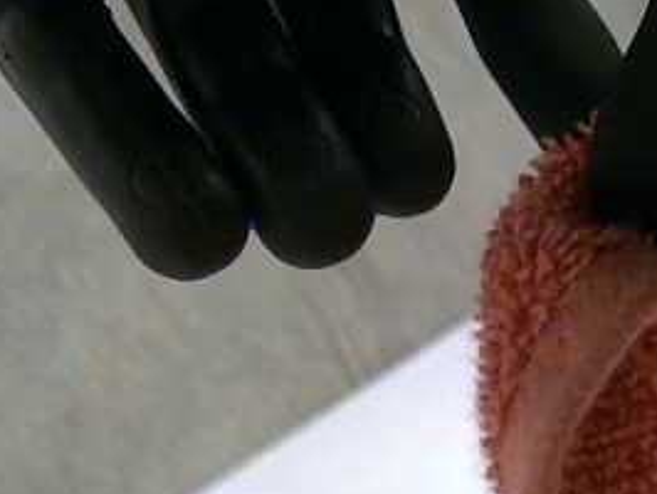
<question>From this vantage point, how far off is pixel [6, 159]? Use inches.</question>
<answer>27.1 inches from the camera.</answer>
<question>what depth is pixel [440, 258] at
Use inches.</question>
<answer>32.0 inches from the camera.</answer>
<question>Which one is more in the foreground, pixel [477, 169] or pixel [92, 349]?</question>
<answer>Pixel [92, 349] is the nearer one.</answer>
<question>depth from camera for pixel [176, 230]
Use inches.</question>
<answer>About 4.7 inches from the camera.</answer>
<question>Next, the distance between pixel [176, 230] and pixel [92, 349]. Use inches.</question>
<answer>I get 24.4 inches.</answer>
